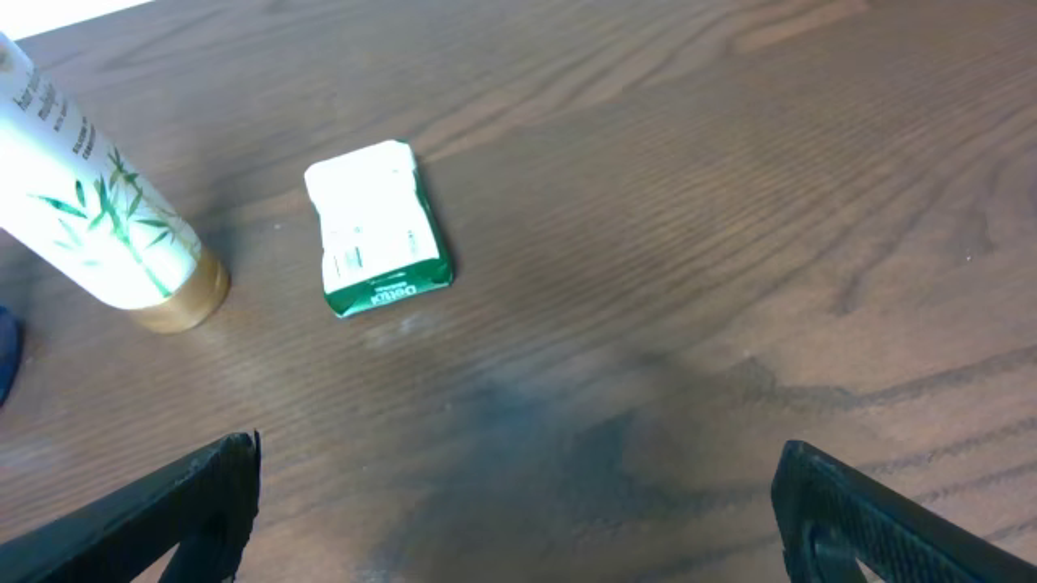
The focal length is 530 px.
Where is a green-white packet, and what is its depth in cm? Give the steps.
Pixel: (386, 264)
Edge pixels: (322, 242), (430, 209)
Apparent size = √((430 − 322)² + (242 − 209)²) = 113 px
True size ≈ 5.3 cm
Depth = focal length × true size / apparent size = 530 × 5.3 / 113 = 24.9 cm
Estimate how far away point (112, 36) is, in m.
0.451
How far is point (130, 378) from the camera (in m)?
0.246
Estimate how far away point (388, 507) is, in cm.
19.9
